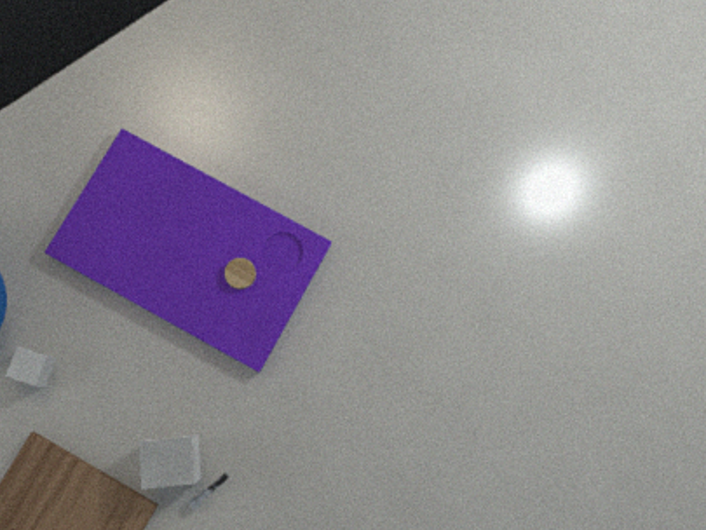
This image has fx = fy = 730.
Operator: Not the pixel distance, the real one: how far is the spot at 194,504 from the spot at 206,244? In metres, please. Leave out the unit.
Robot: 0.207
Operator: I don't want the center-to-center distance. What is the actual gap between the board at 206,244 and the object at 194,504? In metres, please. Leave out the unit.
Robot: 0.082
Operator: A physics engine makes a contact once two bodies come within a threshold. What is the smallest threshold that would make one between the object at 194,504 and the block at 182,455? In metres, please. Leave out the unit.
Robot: 0.007
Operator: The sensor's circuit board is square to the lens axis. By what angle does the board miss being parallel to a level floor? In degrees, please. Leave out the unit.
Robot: 12
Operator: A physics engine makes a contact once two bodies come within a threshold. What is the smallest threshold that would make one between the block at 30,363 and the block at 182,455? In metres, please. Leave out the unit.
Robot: 0.094
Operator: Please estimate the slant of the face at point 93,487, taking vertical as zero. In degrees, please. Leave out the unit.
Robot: 90
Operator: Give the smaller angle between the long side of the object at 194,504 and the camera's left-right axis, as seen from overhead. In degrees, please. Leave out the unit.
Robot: 42
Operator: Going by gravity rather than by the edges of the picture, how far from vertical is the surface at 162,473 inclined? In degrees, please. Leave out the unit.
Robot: 90
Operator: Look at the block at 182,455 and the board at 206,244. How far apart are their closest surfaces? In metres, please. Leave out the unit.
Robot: 0.067
